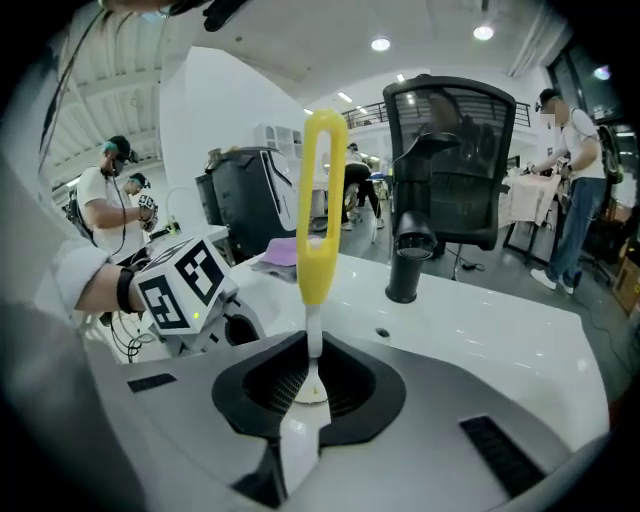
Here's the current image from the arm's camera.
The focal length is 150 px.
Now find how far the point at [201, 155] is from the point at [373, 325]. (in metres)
roughly 2.51 m
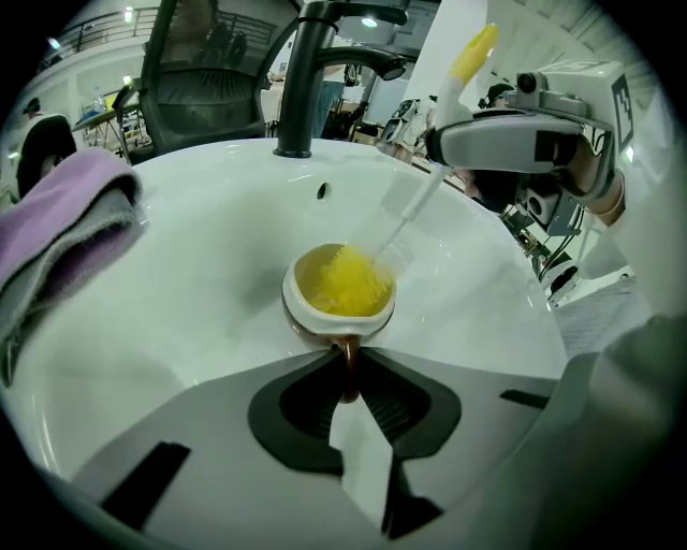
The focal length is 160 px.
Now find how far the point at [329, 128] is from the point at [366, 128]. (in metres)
roughly 0.72 m
